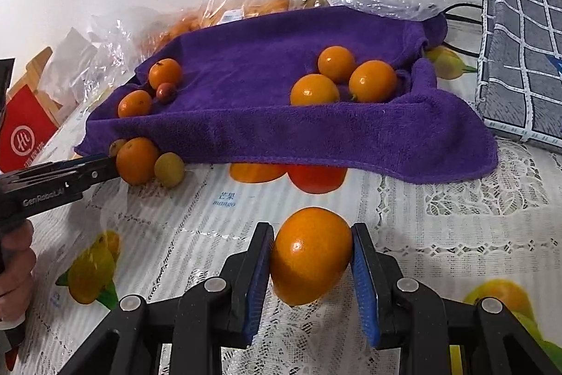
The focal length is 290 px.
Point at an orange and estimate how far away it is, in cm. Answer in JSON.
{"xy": [311, 251], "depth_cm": 9.9}
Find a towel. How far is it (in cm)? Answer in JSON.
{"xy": [232, 112], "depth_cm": 17.7}
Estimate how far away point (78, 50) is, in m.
0.47
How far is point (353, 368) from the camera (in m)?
0.09
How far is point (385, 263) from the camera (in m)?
0.09
